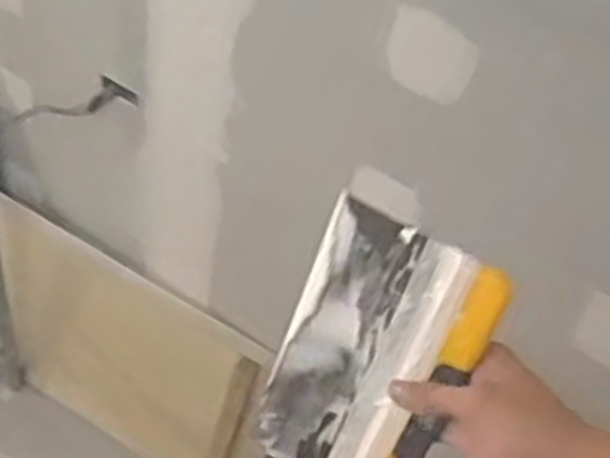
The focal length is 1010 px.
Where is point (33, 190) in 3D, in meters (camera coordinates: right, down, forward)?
(-0.532, -0.076, 1.949)

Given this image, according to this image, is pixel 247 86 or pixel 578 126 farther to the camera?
pixel 247 86

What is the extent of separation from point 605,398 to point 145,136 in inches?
34.09

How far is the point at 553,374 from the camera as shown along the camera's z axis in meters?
1.47

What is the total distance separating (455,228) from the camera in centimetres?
140.7

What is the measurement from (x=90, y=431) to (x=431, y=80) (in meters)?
1.36

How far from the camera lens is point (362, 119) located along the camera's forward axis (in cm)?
138.0

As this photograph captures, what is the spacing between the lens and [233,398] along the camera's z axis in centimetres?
197.4

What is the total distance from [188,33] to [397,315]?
104.4cm

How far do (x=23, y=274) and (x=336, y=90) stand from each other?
0.94 metres

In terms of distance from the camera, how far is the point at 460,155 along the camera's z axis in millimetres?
1327

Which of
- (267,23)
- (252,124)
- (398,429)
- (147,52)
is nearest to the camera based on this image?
(398,429)

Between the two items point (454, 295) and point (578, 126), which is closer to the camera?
point (454, 295)

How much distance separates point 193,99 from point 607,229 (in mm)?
748

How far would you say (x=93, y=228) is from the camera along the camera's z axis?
6.444ft

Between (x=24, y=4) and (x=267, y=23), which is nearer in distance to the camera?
(x=267, y=23)

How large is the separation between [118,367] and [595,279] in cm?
108.4

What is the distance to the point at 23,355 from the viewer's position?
7.184 ft

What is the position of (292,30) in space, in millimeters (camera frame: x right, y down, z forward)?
(-17, -262, 1314)

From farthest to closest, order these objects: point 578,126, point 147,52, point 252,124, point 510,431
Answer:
point 147,52 → point 252,124 → point 578,126 → point 510,431

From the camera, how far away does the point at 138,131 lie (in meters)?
1.76

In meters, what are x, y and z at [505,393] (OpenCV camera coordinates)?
(0.120, 0.098, 0.623)

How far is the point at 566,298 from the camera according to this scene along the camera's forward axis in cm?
137.9
